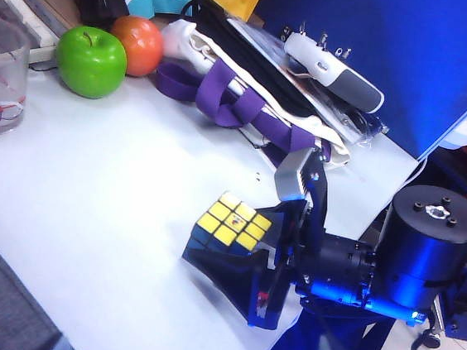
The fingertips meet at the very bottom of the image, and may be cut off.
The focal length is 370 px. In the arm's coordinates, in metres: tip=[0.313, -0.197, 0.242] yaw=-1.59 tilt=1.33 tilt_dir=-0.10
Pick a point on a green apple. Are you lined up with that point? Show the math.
Green apple: pixel (92, 60)
Where the gripper would land if lowered vertically: below the picture
Offset right in the picture ≈ -0.112 m
Offset up in the picture ≈ 0.367 m
Picture right, in the arm's axes = (cos(yaw), sin(yaw)) = (cos(-1.59), sin(-1.59)) = (-0.019, -1.000)
Picture up, in the arm's axes = (-sin(yaw), cos(yaw)) = (1.000, -0.019)
Move = offset right × picture right + offset up × picture up = -0.112 × (-0.019, -1.000) + 0.367 × (1.000, -0.019) = (0.369, 0.105) m
Target = tip + move = (0.313, -0.197) + (0.369, 0.105) = (0.682, -0.092) m
Length of the move = √(0.369² + 0.105²) = 0.384 m
Lined up (within 0.02 m)? 0.384 ≥ 0.02, so no
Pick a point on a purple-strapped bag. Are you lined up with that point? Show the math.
Purple-strapped bag: pixel (238, 96)
Where the gripper would land if lowered vertically: below the picture
Offset right in the picture ≈ 0.069 m
Offset up in the picture ≈ 0.411 m
Picture right, in the arm's axes = (cos(yaw), sin(yaw)) = (cos(-1.59), sin(-1.59)) = (-0.019, -1.000)
Picture up, in the arm's axes = (-sin(yaw), cos(yaw)) = (1.000, -0.019)
Move = offset right × picture right + offset up × picture up = 0.069 × (-0.019, -1.000) + 0.411 × (1.000, -0.019) = (0.410, -0.077) m
Target = tip + move = (0.313, -0.197) + (0.410, -0.077) = (0.723, -0.274) m
Length of the move = √(0.410² + (-0.077)²) = 0.417 m
Lined up (within 0.02 m)? 0.417 ≥ 0.02, so no
